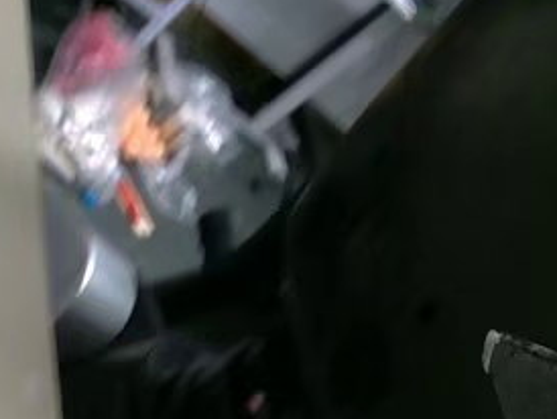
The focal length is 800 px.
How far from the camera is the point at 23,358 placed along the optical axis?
0.652 feet

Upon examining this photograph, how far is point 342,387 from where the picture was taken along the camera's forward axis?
249 mm

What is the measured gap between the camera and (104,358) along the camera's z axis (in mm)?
368

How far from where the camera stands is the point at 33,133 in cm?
26.0

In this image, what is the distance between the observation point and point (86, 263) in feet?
1.284

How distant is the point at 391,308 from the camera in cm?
24.2

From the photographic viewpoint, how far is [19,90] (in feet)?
0.879

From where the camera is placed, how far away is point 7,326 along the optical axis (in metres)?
0.200

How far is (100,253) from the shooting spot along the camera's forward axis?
0.407 meters
